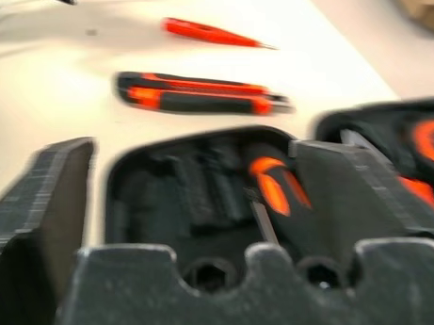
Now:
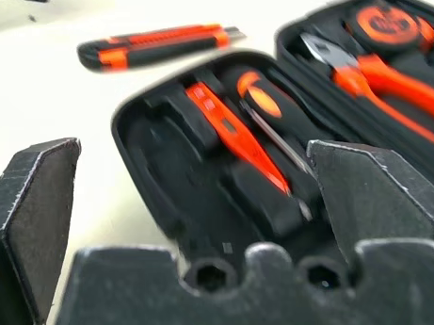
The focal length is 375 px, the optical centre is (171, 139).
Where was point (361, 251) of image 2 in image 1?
on the gripper
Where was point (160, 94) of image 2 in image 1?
[167, 151]
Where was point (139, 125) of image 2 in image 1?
[137, 177]
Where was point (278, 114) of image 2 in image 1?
[284, 211]
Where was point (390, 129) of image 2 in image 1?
hidden
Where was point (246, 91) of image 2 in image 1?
[256, 176]
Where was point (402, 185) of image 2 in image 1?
on the gripper
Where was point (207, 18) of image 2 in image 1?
[255, 80]
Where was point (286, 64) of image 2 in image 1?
hidden
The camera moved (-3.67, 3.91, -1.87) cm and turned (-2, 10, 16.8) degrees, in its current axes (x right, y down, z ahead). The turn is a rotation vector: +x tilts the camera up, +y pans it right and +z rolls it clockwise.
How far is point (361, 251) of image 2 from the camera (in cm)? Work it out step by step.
Same point in image 1: it moves with the camera, so can't triangulate
Estimated depth ≈ 5.3 cm
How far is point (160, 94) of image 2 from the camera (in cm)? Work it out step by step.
Same point in image 1: (167, 151)
Lens distortion: small
Corrected for the turn = (167, 151) rotated by (2, -10, -16.8) degrees = (104, 148)
Disparity in x = 104 − 160 = -56 px
Pixels from centre = 104 − 171 = -67 px
Depth = (focal length × move right − pixels from centre × move ahead) ÷ disparity = (375 × (-3.67) − (-67) × (-1.87)) ÷ (-56) = (-1376.25 − 125.29) ÷ (-56) = -1501.54 ÷ (-56) = 26.8 cm
